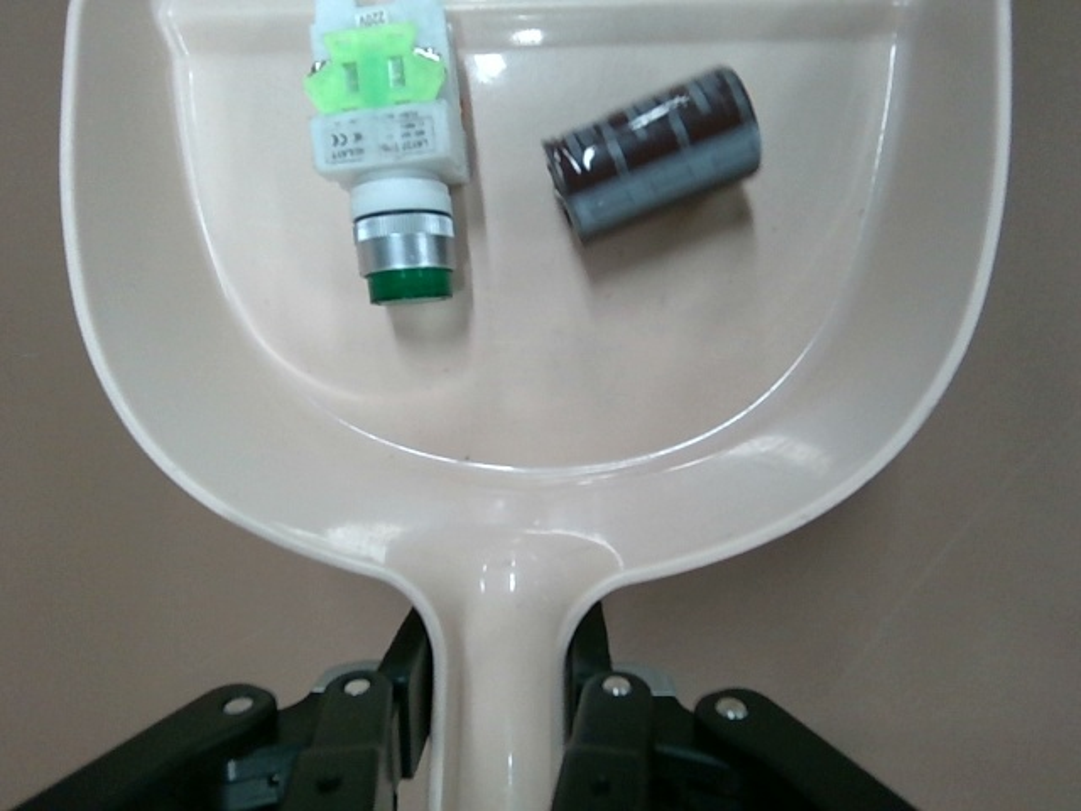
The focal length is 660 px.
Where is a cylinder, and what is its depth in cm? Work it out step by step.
Position in the image: (652, 152)
Edges: (555, 192), (753, 113)
Size in the image = √((753 - 555)² + (192 - 113)²) = 213 px
Actual size ≈ 6.2 cm
Depth = focal length · actual size / size in the image = 660 · 6.2 / 213 = 19.2 cm
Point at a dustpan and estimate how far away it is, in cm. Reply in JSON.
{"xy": [524, 424], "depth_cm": 22.4}
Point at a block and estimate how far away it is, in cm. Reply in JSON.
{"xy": [385, 152], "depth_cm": 19.6}
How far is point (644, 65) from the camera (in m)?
0.22
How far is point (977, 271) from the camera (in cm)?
16.7
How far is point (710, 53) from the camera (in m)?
0.22
